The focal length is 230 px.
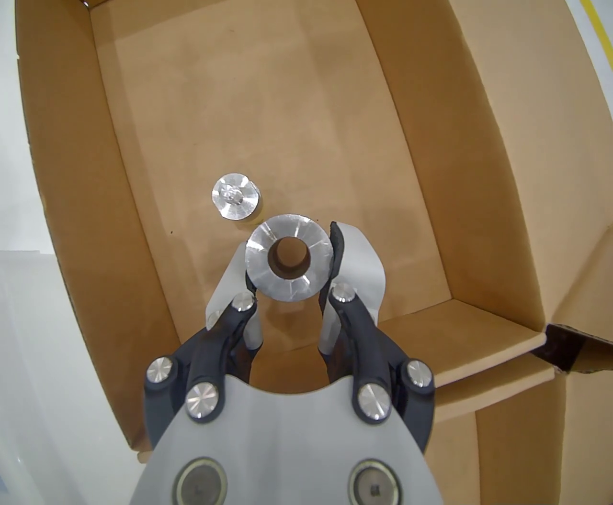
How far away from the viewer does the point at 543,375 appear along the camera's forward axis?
10.4 centimetres

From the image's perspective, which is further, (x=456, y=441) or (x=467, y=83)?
(x=456, y=441)

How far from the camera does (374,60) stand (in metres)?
0.163

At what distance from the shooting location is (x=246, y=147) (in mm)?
164

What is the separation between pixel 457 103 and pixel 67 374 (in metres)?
0.329

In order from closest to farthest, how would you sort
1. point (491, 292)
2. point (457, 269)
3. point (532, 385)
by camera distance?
point (532, 385) → point (491, 292) → point (457, 269)

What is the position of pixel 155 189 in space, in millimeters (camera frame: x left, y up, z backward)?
(106, 40, -164)

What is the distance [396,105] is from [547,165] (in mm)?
98

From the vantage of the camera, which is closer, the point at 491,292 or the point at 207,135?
the point at 491,292

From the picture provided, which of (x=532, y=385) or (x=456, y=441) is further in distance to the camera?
(x=456, y=441)

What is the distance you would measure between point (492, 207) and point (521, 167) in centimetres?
2.2

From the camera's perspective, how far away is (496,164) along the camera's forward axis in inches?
4.14

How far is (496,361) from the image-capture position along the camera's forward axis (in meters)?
0.104

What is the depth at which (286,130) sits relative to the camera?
16.4 cm

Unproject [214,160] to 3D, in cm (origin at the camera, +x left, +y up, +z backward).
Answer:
(6.3, 6.0, -16.4)

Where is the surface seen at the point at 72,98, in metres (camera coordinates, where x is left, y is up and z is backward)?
(0.143, 0.091, -0.130)

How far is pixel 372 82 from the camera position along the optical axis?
16.3cm

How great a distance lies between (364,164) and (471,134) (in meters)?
0.066

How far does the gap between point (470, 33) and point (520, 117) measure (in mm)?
48

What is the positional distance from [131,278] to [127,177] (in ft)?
0.250

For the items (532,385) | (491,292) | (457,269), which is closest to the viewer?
(532,385)

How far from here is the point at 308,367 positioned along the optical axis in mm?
143

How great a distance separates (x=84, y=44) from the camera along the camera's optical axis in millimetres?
148
